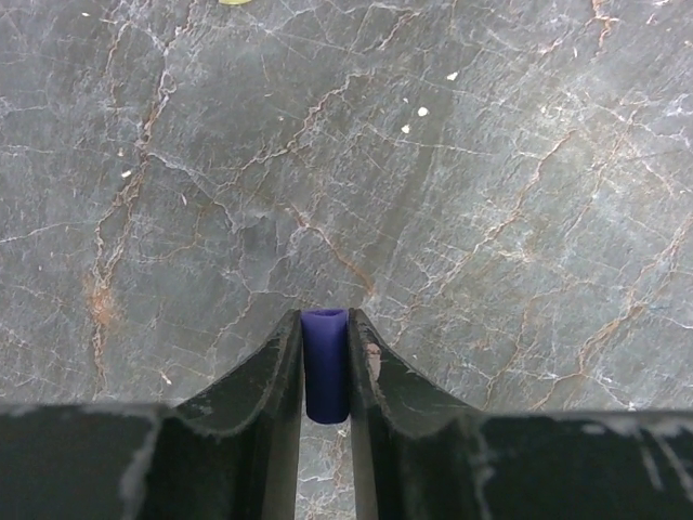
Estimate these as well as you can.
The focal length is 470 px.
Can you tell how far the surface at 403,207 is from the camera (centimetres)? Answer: Around 15.7 centimetres.
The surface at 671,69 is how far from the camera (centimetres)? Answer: Around 14.2 centimetres.
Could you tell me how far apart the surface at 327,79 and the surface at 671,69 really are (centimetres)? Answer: Around 10.4 centimetres.
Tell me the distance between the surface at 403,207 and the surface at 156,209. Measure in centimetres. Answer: Around 8.6 centimetres.
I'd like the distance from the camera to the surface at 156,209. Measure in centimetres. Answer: Around 16.2 centimetres.
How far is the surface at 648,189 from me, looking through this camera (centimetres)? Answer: Around 15.2 centimetres.
